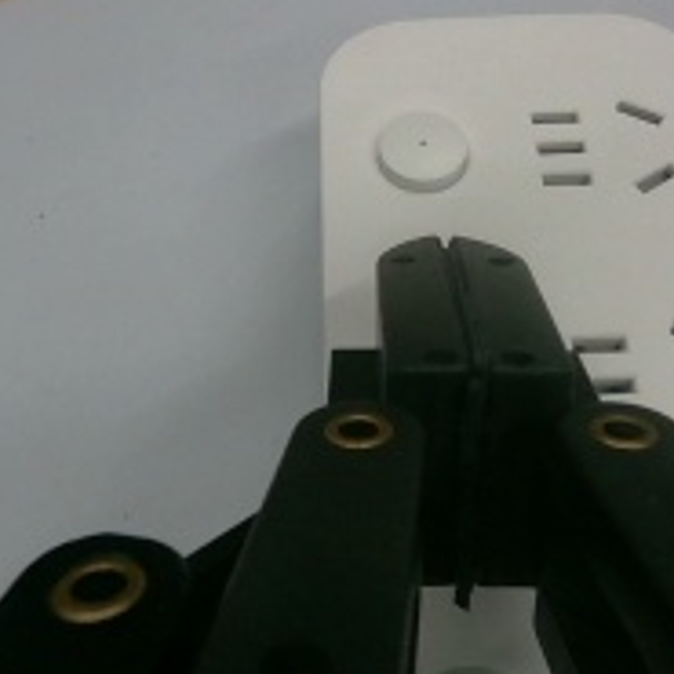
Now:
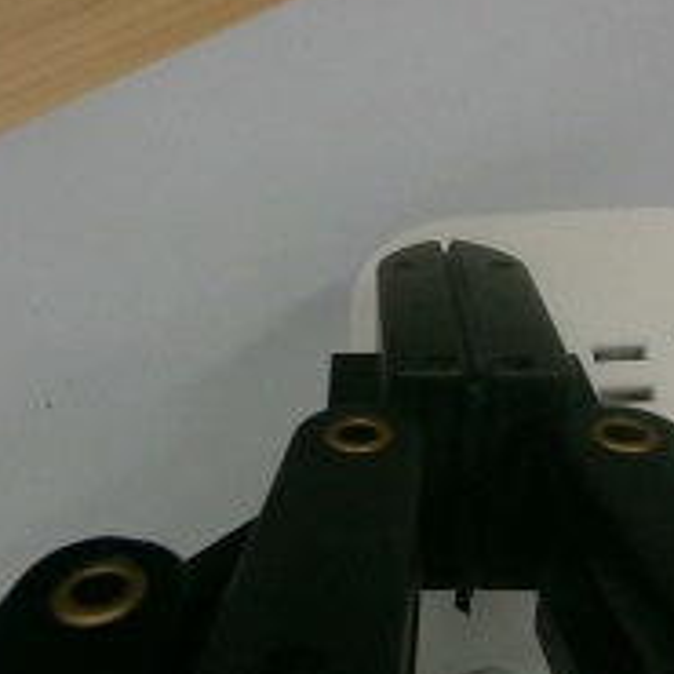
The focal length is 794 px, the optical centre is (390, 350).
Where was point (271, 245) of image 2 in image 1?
[249, 90]
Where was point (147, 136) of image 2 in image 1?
[135, 5]
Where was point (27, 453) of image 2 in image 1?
[20, 253]
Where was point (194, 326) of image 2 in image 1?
[177, 152]
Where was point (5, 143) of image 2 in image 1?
[2, 10]
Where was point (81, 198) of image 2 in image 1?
[74, 53]
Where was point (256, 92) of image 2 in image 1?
out of view
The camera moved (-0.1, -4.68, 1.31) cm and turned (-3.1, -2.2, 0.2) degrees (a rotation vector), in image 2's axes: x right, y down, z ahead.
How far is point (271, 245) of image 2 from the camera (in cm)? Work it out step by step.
Match in image 1: (249, 90)
Lens distortion: small
With the camera's turn undone = (249, 90) rotated by (3.1, 2.2, -0.2) degrees = (277, 44)
Parallax in y = 44 - 245 = -201 px
Pixels from centre = 44 - 350 = -306 px
Depth = (focal length * move down - pixels from centre * move ahead) / parallax = (794 * (-4.68) - (-306) * 1.31) / (-201) = (-3715.92 - (-400.86)) / (-201) = -3315.06 / (-201) = 16.5 cm
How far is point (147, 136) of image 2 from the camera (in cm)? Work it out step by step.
Match in image 1: (135, 5)
Lens distortion: small
With the camera's turn undone = (135, 5) rotated by (3.1, 2.2, -0.2) degrees = (161, -42)
Parallax in y = -42 - 136 = -178 px
Pixels from centre = -42 - 350 = -392 px
Depth = (focal length * move down - pixels from centre * move ahead) / parallax = (794 * (-4.68) - (-392) * 1.31) / (-178) = (-3715.92 - (-513.52)) / (-178) = -3202.4 / (-178) = 18.0 cm
